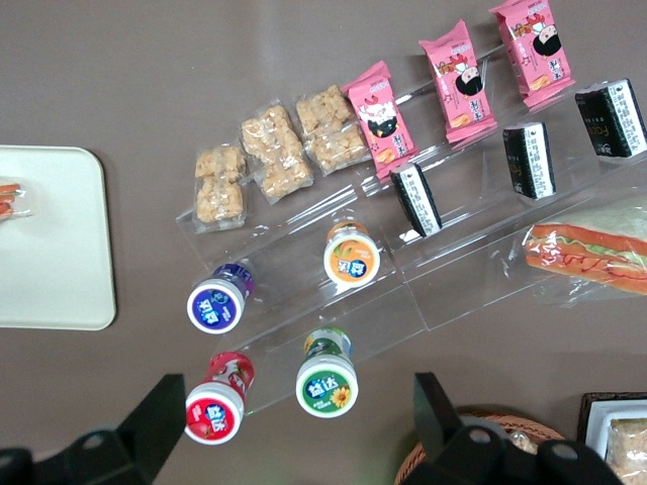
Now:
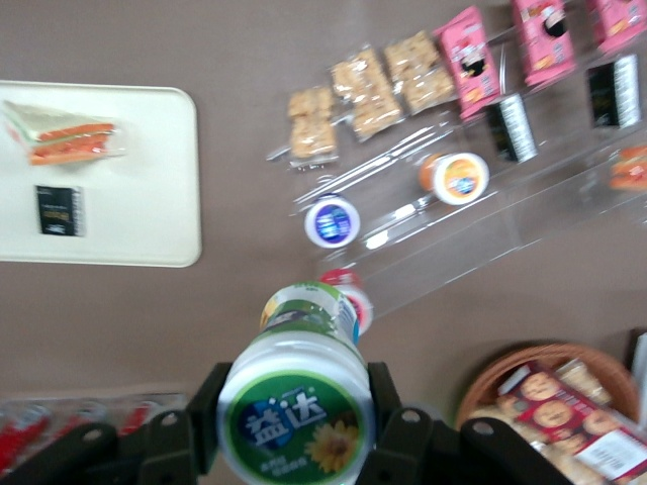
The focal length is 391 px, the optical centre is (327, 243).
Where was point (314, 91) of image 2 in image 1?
[222, 150]
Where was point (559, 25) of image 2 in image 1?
[476, 81]
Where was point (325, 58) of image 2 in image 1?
[236, 113]
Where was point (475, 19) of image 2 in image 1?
[383, 76]
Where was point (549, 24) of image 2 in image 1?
[464, 80]
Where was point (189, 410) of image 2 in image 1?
on the gripper
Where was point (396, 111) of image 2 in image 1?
[304, 173]
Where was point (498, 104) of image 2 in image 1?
[399, 174]
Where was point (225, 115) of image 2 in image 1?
[135, 174]
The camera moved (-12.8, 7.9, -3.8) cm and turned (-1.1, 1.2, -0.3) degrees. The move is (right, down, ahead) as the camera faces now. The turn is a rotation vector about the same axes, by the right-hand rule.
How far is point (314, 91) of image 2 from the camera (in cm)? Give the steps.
Same point in image 1: (222, 150)
Lens distortion: small
Corrected for the turn = (222, 150) rotated by (1.1, -1.2, 0.3) degrees = (213, 141)
Shift in x = 213 - 314 = -101 px
Pixels from centre = 213 - 327 = -114 px
Depth = (focal length · move right - pixels from centre · move ahead) / shift = (391 · (-12.8) - (-114) · (-3.8)) / (-101) = (-5004.8 - 433.2) / (-101) = -5438 / (-101) = 53.8 cm
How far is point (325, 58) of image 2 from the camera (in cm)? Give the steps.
Same point in image 1: (236, 113)
Lens distortion: small
Corrected for the turn = (236, 113) rotated by (1.1, -1.2, 0.3) degrees = (227, 103)
Shift in x = 227 - 325 = -98 px
Pixels from centre = 227 - 327 = -100 px
Depth = (focal length · move right - pixels from centre · move ahead) / shift = (391 · (-12.8) - (-100) · (-3.8)) / (-98) = (-5004.8 - 380) / (-98) = -5384.8 / (-98) = 54.9 cm
